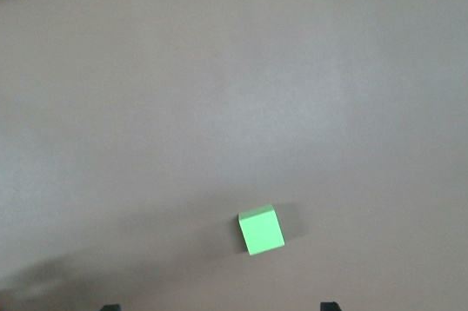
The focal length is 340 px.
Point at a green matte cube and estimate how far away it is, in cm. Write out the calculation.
Pixel: (258, 223)
Opposite edges: (244, 235), (279, 224)
Apparent size = sqrt((279 - 244)^2 + (235 - 224)^2) = 37 px
True size ≈ 5.9 cm
Depth = focal length * true size / apparent size = 340 * 5.9 / 37 = 54.2 cm
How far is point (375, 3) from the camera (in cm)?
57.1
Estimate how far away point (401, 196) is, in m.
0.605
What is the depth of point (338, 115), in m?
0.588
